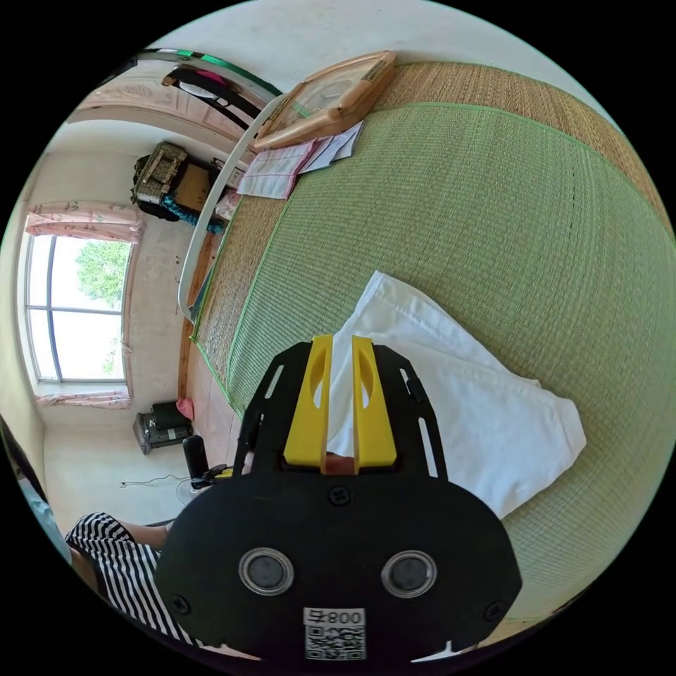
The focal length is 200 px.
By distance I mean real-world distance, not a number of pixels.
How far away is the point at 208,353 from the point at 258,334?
0.849ft

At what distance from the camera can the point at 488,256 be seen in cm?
15.1

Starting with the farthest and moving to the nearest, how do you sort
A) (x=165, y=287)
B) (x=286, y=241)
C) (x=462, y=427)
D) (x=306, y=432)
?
1. (x=165, y=287)
2. (x=286, y=241)
3. (x=462, y=427)
4. (x=306, y=432)

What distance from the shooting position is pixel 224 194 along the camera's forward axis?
1.142 meters

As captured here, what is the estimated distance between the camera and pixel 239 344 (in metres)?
0.381

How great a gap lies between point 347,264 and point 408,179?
0.467 feet

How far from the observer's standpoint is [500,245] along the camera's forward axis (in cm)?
14.2

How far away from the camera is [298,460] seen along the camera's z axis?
0.194ft

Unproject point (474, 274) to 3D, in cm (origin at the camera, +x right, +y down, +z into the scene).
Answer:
(13.1, -6.9, 16.0)

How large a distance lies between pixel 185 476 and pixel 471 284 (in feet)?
11.315

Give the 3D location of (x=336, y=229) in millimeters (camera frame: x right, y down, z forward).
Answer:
(-5, -165, 254)

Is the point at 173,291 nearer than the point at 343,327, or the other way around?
the point at 343,327

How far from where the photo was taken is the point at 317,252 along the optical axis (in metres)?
0.270

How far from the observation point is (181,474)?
6.195 feet

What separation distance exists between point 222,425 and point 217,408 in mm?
178

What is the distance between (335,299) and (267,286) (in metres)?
0.160

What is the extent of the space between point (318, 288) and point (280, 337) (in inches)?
3.97

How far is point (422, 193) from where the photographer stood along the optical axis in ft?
0.601

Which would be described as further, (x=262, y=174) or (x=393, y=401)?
(x=262, y=174)

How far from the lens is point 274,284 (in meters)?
0.322

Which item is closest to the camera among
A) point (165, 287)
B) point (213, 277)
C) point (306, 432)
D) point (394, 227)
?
point (306, 432)

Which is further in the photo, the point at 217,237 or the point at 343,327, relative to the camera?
the point at 217,237

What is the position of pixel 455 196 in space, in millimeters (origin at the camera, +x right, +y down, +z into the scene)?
(129, -166, 162)
